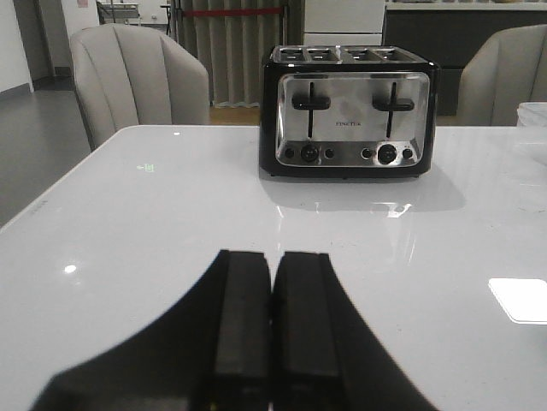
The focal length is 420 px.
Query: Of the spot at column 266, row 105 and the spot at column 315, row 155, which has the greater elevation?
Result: spot at column 266, row 105
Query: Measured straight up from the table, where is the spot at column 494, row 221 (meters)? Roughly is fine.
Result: 0.00
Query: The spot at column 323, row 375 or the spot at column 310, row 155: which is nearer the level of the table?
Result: spot at column 310, row 155
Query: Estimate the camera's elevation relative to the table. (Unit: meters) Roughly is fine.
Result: 0.26
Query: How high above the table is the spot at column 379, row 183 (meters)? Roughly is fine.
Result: 0.00
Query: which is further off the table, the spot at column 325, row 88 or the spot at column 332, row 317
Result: spot at column 332, row 317
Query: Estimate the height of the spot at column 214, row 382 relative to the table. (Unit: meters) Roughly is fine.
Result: 0.20
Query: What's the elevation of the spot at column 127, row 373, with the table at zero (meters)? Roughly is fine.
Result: 0.21
